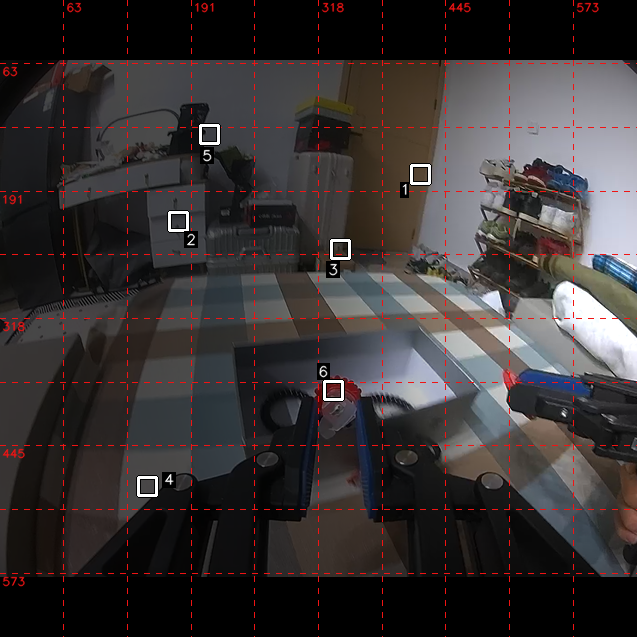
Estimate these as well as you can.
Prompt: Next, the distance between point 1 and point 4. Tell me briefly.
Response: Close to 2.55 m.

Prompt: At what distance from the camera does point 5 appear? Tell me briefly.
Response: About 1.46 m.

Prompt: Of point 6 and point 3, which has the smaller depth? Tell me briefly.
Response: Closer: point 6

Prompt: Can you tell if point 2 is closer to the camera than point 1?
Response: Yes.

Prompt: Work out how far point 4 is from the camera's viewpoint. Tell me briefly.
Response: The camera is 0.15 m from point 4.

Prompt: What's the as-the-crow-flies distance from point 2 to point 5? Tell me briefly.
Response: ~0.69 m

